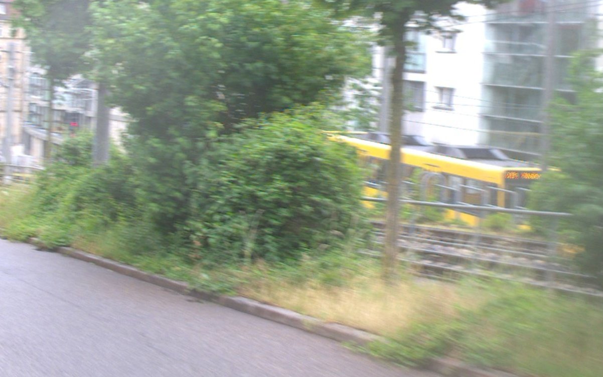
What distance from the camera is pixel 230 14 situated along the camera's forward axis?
20582mm

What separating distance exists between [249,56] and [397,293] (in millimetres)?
7177

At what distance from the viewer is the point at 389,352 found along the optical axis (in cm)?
1290

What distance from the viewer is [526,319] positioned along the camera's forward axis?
1165 cm

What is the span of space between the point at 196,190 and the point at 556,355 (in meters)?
10.6

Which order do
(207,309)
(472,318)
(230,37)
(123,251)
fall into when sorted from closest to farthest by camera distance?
(472,318) → (207,309) → (230,37) → (123,251)

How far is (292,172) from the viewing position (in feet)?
59.9

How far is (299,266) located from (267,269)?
1.35 ft

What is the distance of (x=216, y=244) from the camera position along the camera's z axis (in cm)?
2014

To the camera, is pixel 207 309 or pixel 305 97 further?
pixel 305 97

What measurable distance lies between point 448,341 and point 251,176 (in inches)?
303

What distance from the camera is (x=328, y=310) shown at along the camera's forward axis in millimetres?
15332

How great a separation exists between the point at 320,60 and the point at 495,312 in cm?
889

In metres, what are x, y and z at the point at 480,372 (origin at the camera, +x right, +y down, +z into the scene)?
(1.19, 1.22, 11.47)

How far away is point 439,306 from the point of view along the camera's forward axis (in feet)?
42.3

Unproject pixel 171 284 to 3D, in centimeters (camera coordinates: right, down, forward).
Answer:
(-151, 111, 2000)

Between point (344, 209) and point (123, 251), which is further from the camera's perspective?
point (123, 251)

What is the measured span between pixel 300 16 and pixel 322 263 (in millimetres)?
5901

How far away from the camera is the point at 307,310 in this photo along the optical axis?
15.7m

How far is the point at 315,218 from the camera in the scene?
18.3 meters

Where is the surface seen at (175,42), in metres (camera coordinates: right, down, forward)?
(-1.53, -1.76, 20.90)

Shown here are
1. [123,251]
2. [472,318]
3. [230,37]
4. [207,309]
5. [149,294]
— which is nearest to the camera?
[472,318]
